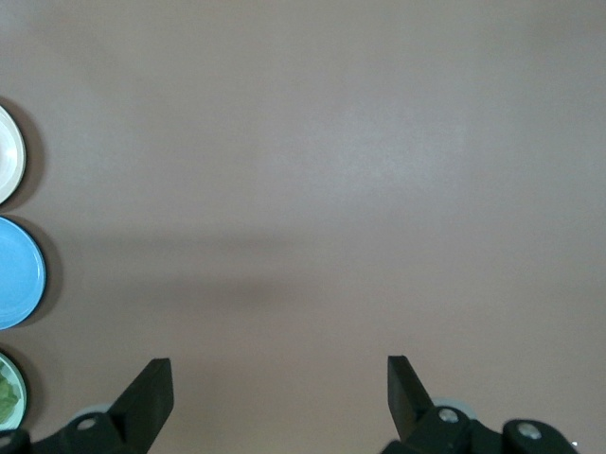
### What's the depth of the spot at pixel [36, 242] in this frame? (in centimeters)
61.9cm

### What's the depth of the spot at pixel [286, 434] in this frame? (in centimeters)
64.7cm

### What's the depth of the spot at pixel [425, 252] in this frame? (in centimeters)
60.7cm

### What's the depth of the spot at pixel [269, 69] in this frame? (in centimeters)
58.0cm

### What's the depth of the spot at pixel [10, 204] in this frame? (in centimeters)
61.2cm

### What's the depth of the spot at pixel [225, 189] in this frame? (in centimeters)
60.3cm

